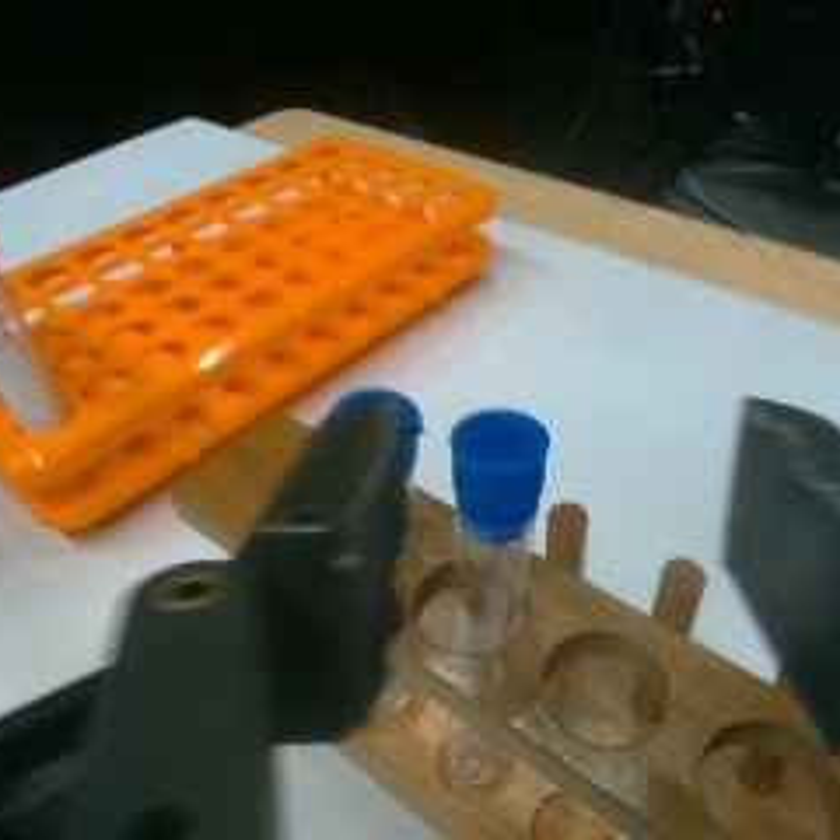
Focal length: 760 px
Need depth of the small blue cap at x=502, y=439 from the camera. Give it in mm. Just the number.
127
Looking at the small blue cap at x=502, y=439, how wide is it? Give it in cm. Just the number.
1.4
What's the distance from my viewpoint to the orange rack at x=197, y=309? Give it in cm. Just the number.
29.9
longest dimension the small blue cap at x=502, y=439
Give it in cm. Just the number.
2.2
